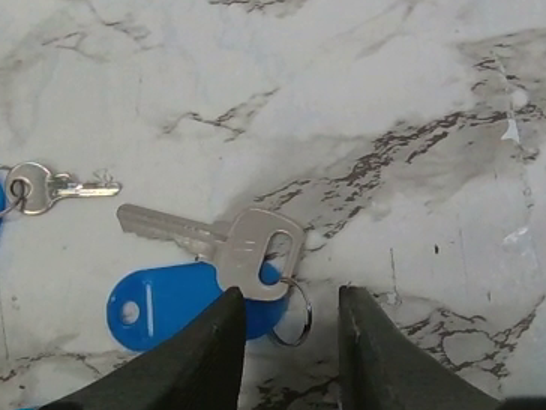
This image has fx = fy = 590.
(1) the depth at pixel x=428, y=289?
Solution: 5.9 inches.
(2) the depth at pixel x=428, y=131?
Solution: 6.1 inches.
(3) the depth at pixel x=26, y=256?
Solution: 6.7 inches.
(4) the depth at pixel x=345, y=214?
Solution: 6.2 inches.
